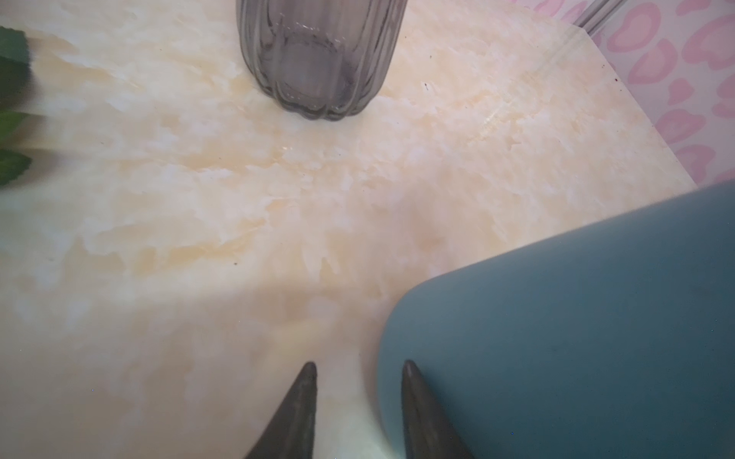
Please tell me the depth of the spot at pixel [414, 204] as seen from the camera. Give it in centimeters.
Roughly 18.7 centimeters from the viewpoint.
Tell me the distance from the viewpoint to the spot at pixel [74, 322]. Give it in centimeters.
About 10.4 centimeters from the camera.
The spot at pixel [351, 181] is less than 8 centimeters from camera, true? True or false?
false
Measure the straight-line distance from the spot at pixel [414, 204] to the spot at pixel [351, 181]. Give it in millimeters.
About 49 millimeters, straight-line.
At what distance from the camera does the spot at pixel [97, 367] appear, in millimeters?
101 millimeters from the camera.
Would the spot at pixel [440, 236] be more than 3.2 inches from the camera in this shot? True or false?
true
